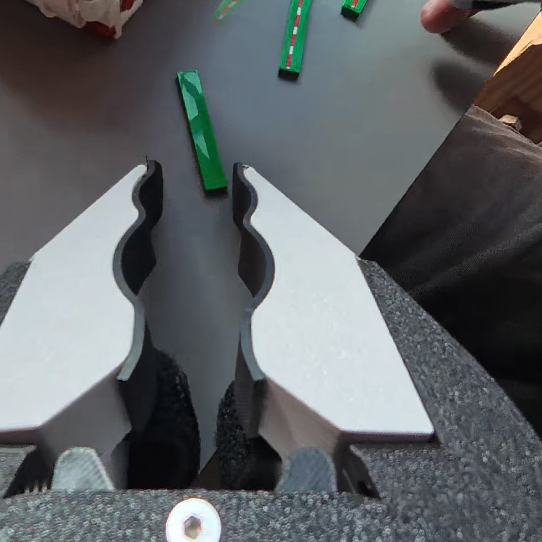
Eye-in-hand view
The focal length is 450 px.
- Give me the depth of the plain green tile seen at [202, 132]. (in inches)
- 5.9 inches
- Give me the depth of the spot at [399, 342]. (in inches)
- 3.3 inches
- Give me the depth of the spot at [415, 97]. (in inches)
- 7.0 inches
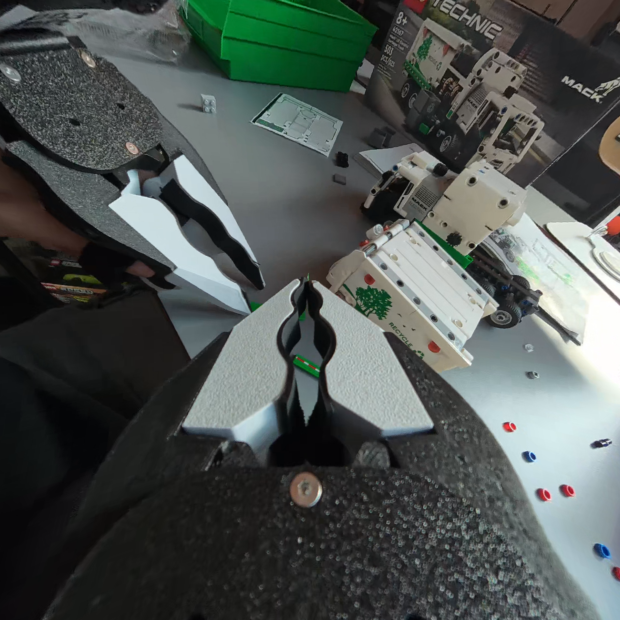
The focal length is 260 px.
- Give me the depth of the truck chassis seen at [446, 208]. (in inches)
- 9.7 inches
- Give me the depth of the spot at [552, 340]. (in inches)
- 11.7 inches
- Give me the depth of the spot at [186, 277]. (in inches)
- 5.9 inches
